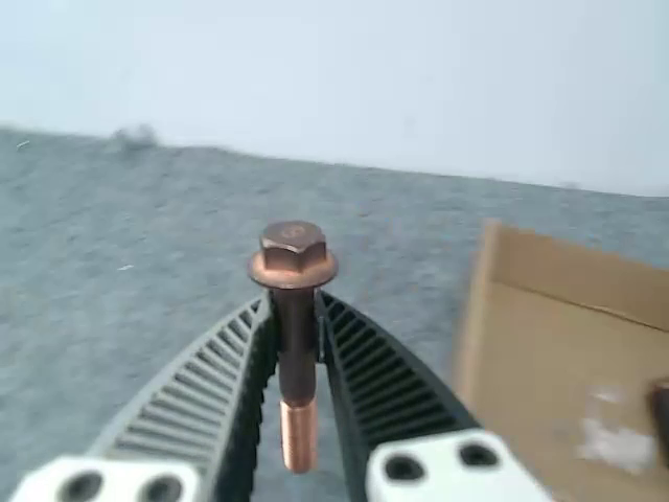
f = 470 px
Give the depth of the spot at [237, 377] relative to the camera. Use mm. Digits only.

94

Using depth, how far is the spot at [655, 185] from the spot at [371, 78]? Use mm. Digits only.

283

Which object lies further away from the lens, the spot at [421, 23] or the spot at [655, 185]?

spot at [655, 185]

Order the spot at [371, 78] and the spot at [322, 335] by distance to the camera: which is closest?

spot at [322, 335]

What depth would a depth sensor at the camera report for the spot at [172, 22]? Use mm. Digits only.

384

I want to know how far the spot at [203, 120] is from the camera. Use mm. Digits only.

432

